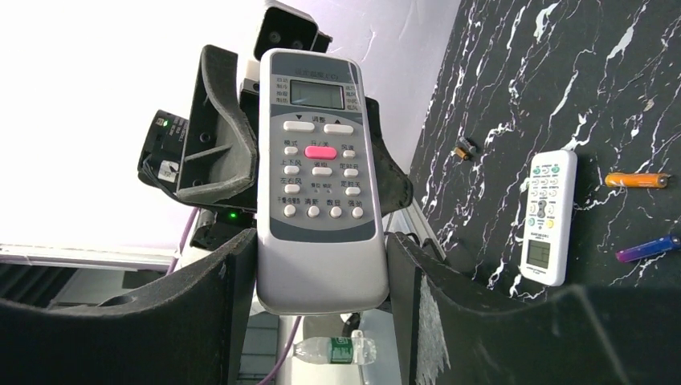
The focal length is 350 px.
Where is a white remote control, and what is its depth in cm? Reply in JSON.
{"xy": [322, 265], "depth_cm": 13.6}
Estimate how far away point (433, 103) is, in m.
0.688
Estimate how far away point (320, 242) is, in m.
0.139
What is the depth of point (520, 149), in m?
0.422
